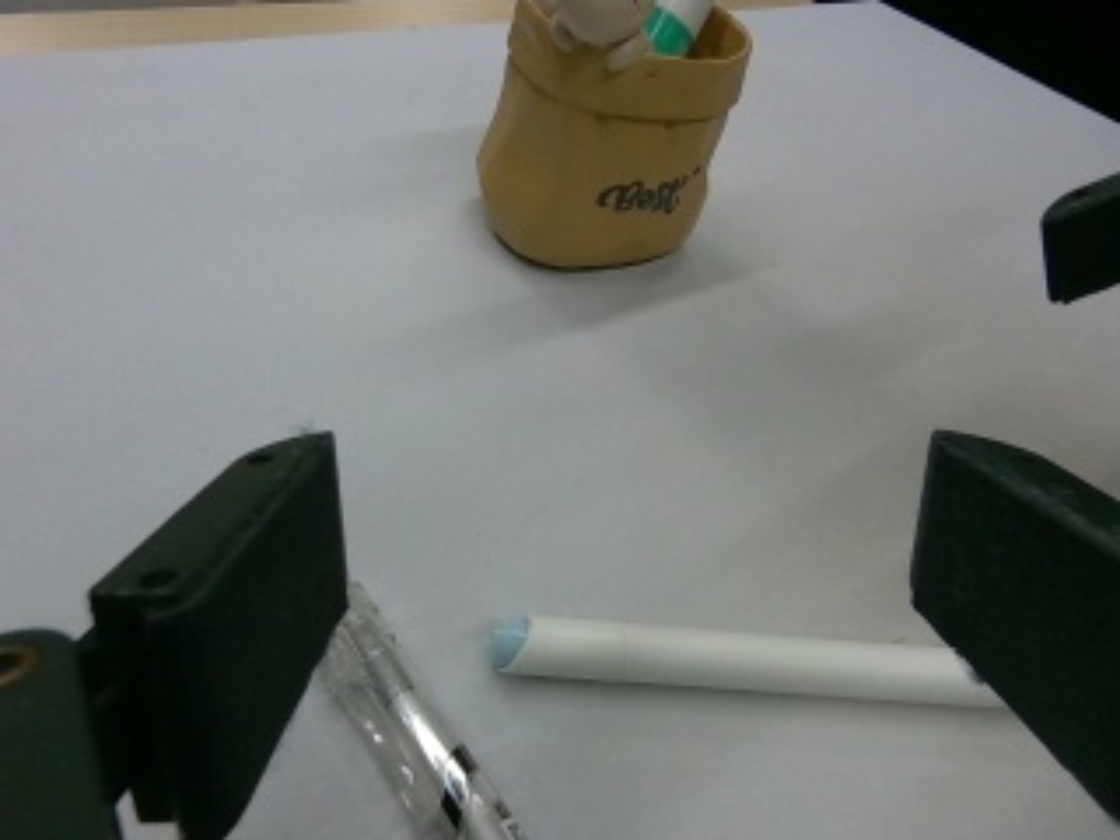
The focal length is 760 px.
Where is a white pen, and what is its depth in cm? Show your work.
Location: (740, 663)
Opposite edges: (747, 689), (751, 633)
Span in the image = √((751 - 747)² + (689 - 633)²) = 56 px
Real span ≈ 1.2 cm
Depth = focal length · real span / span in the image = 760 · 1.2 / 56 = 16.3 cm
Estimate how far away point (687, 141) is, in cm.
24.7
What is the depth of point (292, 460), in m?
0.09
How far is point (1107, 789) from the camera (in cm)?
6.7
